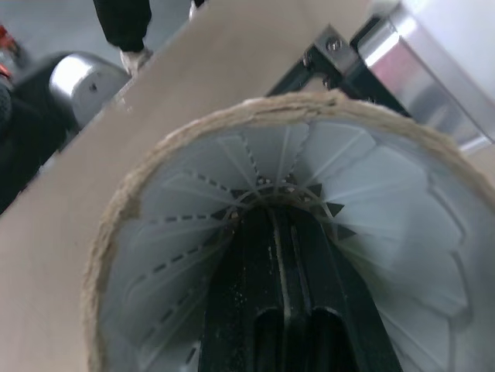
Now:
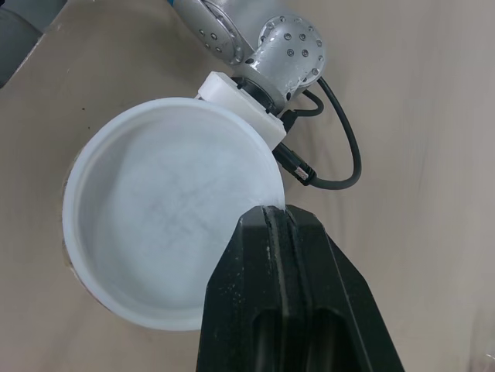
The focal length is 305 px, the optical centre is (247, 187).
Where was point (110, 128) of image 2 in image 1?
moved
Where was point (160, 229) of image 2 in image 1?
out of view
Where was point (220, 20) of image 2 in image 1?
moved
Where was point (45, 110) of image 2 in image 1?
[67, 220]
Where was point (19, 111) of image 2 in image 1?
[41, 219]
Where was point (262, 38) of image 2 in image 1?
moved
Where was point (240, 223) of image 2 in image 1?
on the gripper
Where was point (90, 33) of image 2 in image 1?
[139, 125]
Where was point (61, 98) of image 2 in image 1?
[88, 206]
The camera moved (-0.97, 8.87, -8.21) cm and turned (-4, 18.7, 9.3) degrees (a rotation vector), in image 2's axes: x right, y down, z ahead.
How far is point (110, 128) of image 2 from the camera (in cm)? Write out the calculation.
Same point in image 1: it moved, so can't triangulate
Estimated depth ≈ 8.9 cm
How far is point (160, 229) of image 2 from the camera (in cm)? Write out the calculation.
Same point in image 1: out of view, so can't triangulate
Estimated depth ≈ 10.5 cm
